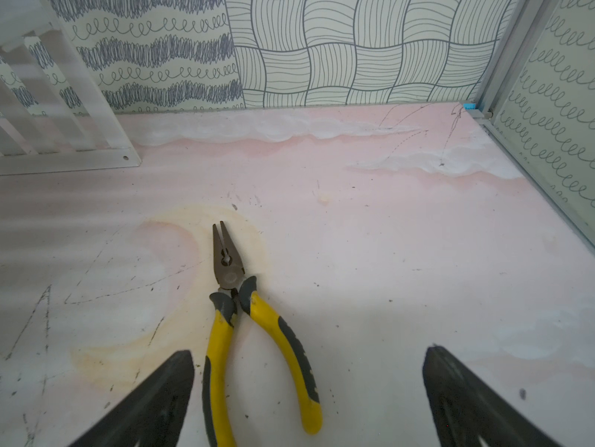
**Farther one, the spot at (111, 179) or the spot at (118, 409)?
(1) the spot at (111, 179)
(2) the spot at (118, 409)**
1

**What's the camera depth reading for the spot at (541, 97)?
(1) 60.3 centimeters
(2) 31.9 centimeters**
2

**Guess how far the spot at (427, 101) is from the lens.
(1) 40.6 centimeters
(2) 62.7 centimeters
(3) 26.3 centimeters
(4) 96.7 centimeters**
1

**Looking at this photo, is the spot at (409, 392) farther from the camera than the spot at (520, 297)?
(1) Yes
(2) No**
2

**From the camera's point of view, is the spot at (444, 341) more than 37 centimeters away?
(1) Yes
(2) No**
2

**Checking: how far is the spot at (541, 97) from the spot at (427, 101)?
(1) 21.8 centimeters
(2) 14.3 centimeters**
2

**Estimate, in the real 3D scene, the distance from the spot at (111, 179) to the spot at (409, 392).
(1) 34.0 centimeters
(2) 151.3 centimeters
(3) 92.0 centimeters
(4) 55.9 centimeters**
1

